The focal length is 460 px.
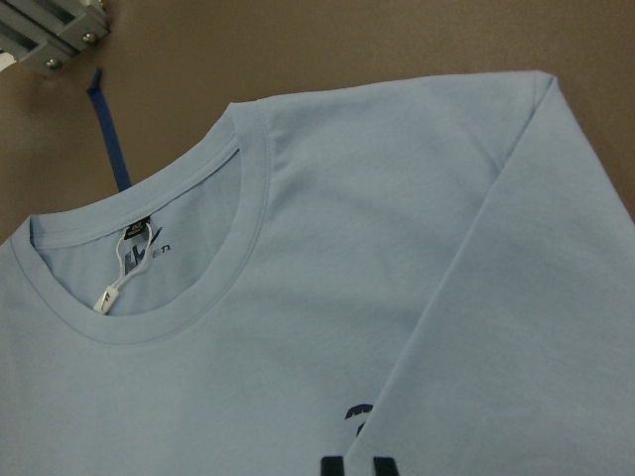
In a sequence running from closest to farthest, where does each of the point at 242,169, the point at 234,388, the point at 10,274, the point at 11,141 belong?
the point at 234,388
the point at 242,169
the point at 10,274
the point at 11,141

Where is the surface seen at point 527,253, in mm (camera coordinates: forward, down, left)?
(207, 8, -94)

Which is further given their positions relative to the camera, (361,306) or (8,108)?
(8,108)

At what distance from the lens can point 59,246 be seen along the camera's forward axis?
30.0cm

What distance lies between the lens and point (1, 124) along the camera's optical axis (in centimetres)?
33.7

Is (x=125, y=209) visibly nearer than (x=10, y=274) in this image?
Yes

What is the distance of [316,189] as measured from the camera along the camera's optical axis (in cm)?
25.0

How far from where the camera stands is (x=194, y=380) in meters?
0.253

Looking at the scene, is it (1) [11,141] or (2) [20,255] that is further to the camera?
(1) [11,141]

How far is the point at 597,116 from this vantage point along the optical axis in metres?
0.213

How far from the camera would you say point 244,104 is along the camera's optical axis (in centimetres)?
27.3

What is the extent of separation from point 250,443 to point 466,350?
4.72 inches

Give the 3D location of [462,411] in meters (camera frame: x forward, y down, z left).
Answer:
(0.205, 0.078, -0.064)

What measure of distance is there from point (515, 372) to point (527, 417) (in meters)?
0.019

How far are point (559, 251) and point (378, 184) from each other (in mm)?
90

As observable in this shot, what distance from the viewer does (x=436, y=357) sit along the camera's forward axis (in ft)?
0.697

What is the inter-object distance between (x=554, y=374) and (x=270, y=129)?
0.190m

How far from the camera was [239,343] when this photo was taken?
0.815 ft

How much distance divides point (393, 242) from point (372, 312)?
0.037 m

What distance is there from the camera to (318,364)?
0.763 feet

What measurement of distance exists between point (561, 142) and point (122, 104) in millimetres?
263

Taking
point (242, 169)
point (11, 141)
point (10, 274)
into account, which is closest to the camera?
point (242, 169)

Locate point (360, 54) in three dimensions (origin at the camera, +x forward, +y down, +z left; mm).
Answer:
(257, -102, -23)
